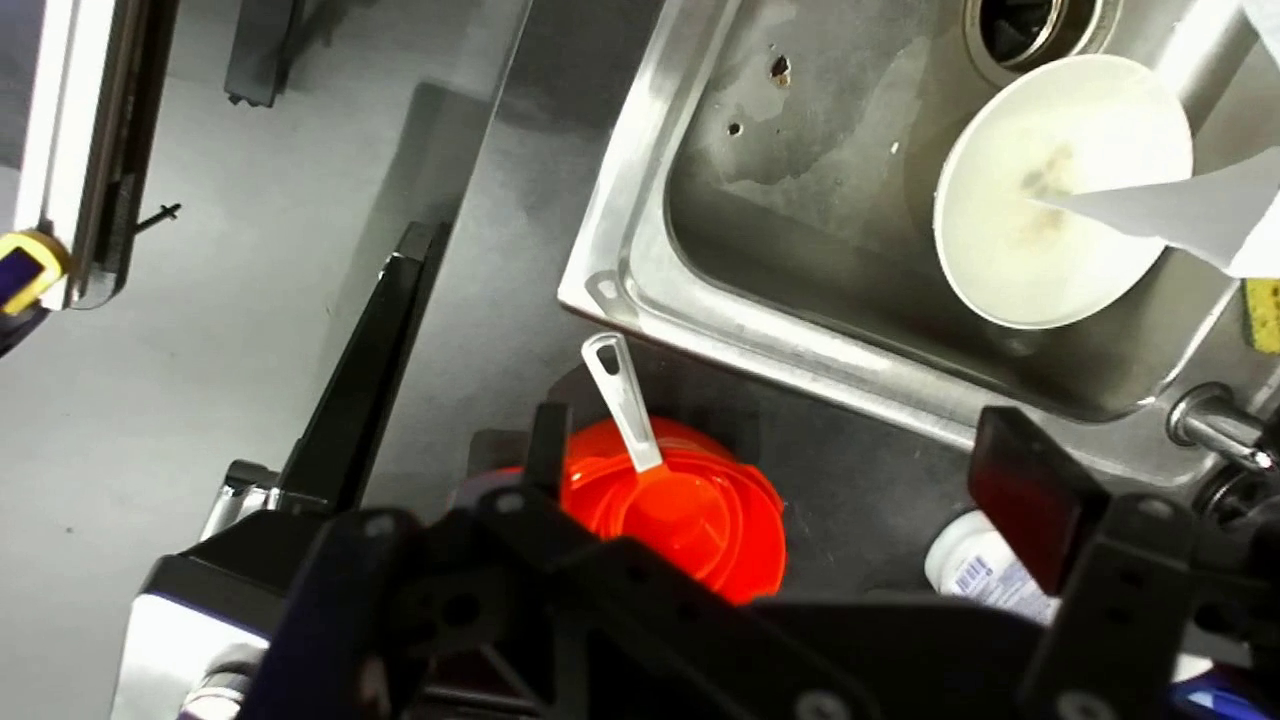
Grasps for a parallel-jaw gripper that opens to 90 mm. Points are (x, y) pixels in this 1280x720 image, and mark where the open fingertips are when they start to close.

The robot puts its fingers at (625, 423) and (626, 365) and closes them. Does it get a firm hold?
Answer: No

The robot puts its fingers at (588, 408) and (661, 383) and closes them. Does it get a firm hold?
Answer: Yes

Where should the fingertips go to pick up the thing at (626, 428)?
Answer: [[583, 398], [659, 373]]

